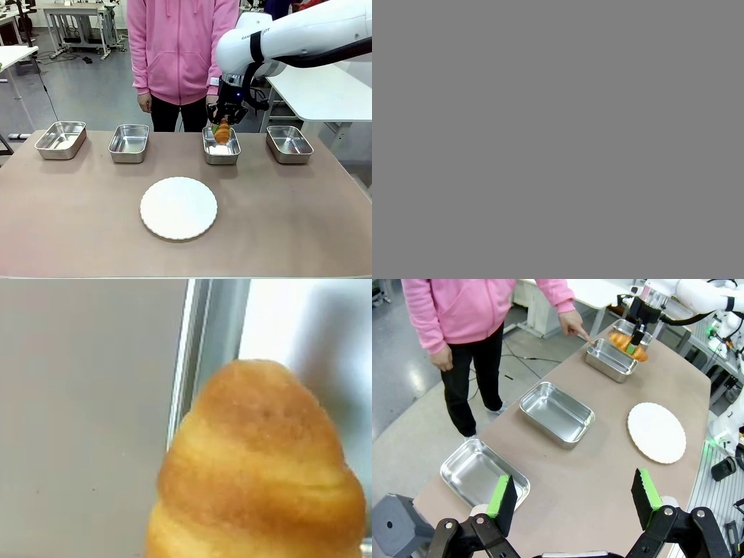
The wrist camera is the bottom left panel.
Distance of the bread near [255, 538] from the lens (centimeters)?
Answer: 9.4 cm
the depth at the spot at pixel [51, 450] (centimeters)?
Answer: 29.2 cm
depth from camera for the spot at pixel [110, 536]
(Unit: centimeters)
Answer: 29.9 cm
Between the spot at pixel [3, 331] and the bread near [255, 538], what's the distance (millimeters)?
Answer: 231 mm
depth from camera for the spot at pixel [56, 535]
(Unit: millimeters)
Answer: 310 mm
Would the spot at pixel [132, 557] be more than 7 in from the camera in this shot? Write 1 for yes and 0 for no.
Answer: 1
